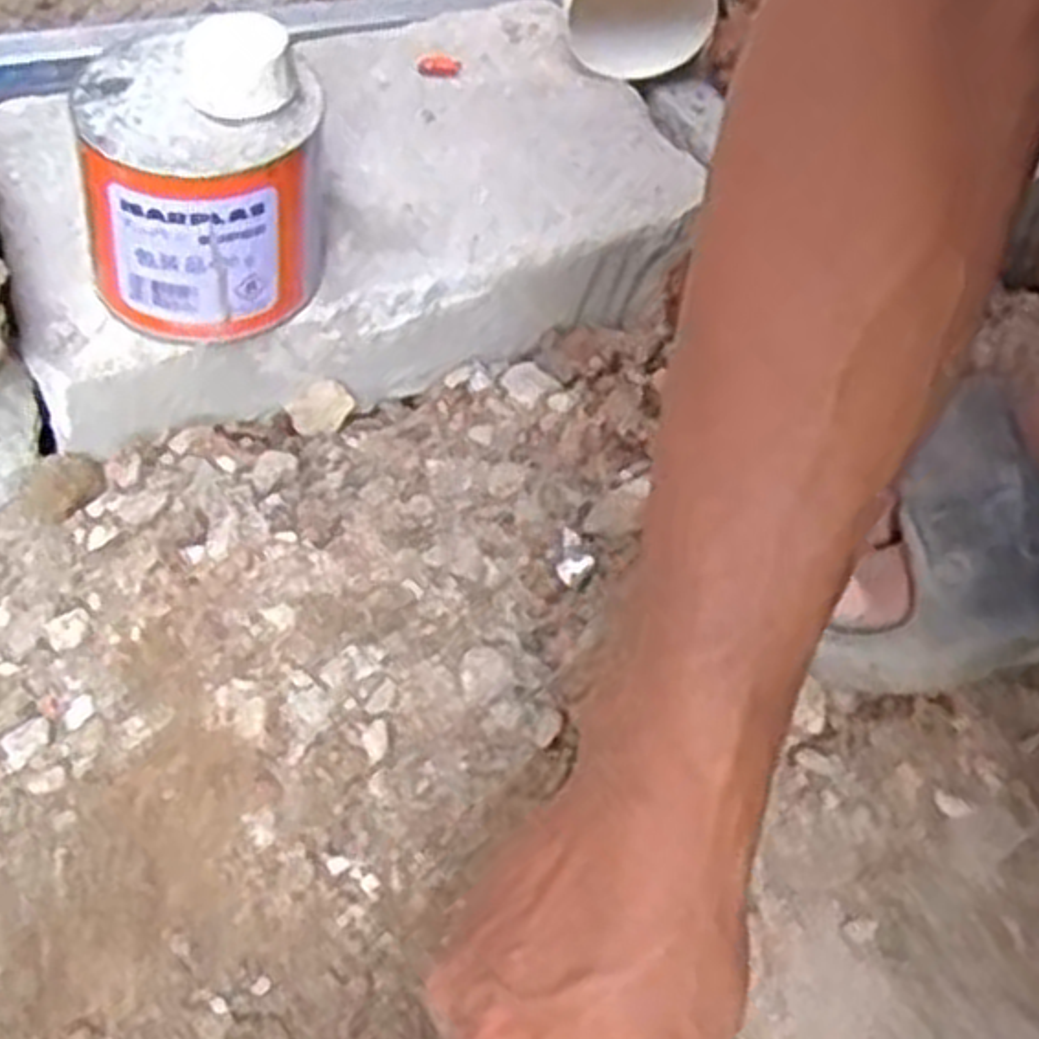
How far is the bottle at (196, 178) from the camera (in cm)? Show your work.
Opposite edges: (205, 16), (205, 343)
Real span ≈ 13.4 cm
Span in the image = 343 − 16 = 327 px
Focal length ≈ 1410 px
Depth = focal length × real span ÷ span in the image = 1410 × 13.4 ÷ 327 = 57.8 cm
